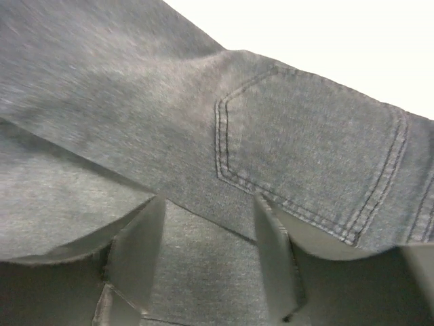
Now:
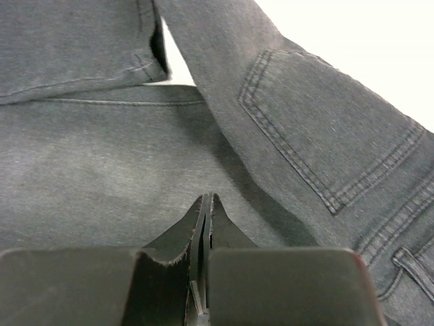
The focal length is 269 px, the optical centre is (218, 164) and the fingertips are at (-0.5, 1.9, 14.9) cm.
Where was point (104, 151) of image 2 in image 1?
[76, 167]
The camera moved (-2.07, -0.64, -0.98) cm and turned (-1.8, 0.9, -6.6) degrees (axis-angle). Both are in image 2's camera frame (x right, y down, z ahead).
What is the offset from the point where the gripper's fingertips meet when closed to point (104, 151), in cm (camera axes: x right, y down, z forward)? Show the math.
Match in image 1: (76, 167)
Lens distortion: small
With the camera's turn undone = (76, 167) rotated by (1.8, -0.9, 6.6) degrees = (71, 142)
Shift in x = 71 - 104 = -33 px
Pixels from centre = 71 - 218 = -147 px
Depth = (focal length * move right - pixels from centre * move ahead) / shift = (269 * (-2.07) - (-147) * (-0.98)) / (-33) = (-556.83 - 144.06) / (-33) = -700.89 / (-33) = 21.2 cm
Right of the camera = (x - centre x) * depth / focal length = (104 - 218) * 21.2 / 269 = -9.0 cm
Down from the camera = (y - centre y) * depth / focal length = (151 - 164) * 21.2 / 269 = -1.0 cm
Offset = (right, down, depth) - fingertips = (-9.0, -1.0, 21.2) - (-0.5, 1.9, 14.9) = (-8.5, -2.9, 6.3) cm
Is that point where the fingertips would close? no
